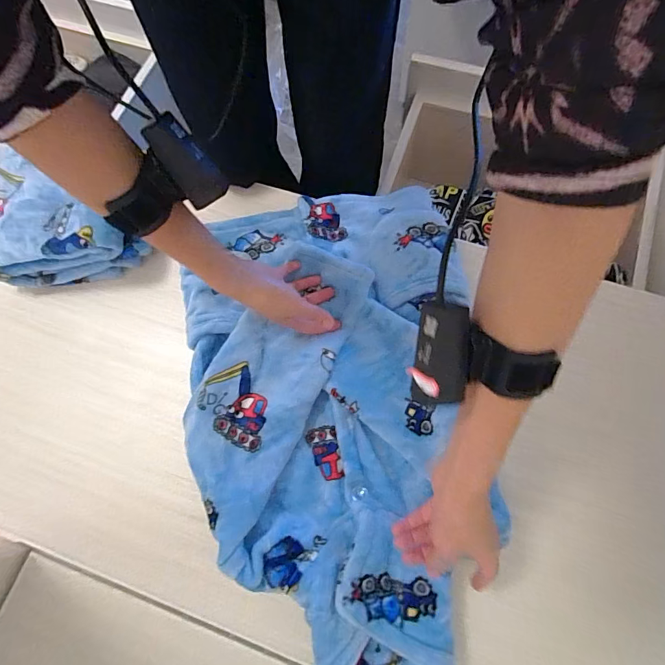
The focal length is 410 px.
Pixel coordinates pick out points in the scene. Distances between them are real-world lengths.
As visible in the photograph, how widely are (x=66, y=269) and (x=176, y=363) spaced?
186 mm

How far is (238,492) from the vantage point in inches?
16.64

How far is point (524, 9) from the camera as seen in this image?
16.1cm

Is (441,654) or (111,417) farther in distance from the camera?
(111,417)

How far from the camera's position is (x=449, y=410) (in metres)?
0.446

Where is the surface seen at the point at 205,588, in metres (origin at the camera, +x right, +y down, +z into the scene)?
(-0.141, 0.287, 0.450)

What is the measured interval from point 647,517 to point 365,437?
32.2cm

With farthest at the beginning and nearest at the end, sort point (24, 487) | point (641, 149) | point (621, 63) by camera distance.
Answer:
point (24, 487) → point (641, 149) → point (621, 63)

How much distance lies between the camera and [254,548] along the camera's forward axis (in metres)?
0.427

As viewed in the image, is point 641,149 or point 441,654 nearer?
point 641,149

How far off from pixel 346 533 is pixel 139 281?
1.408 feet

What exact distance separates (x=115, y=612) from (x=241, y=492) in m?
0.254

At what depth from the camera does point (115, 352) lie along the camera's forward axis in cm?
55.6

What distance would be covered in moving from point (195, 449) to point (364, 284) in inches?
10.84

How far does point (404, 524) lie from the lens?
0.377m

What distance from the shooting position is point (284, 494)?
0.457m

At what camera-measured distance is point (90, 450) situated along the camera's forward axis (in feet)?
1.659

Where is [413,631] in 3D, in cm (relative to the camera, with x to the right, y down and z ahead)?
(7.9, 29.0, 38.2)

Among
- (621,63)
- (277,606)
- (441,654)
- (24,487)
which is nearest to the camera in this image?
(621,63)

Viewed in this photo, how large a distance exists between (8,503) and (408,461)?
0.480 meters

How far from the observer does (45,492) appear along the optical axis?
49.0 cm

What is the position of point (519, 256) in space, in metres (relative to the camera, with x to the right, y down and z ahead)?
(0.112, -0.045, 0.241)

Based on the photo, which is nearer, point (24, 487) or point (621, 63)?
point (621, 63)
